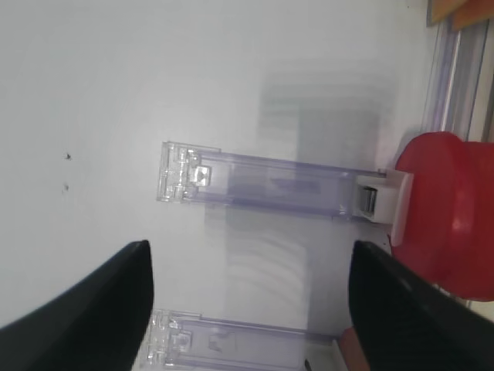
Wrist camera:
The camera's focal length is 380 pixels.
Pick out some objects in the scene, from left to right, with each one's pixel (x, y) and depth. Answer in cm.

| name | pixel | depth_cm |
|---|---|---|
| clear plastic rail | [173, 340] | 25.9 |
| clear plastic rail | [188, 172] | 24.9 |
| orange box | [349, 345] | 22.3 |
| red round container | [448, 241] | 16.6 |

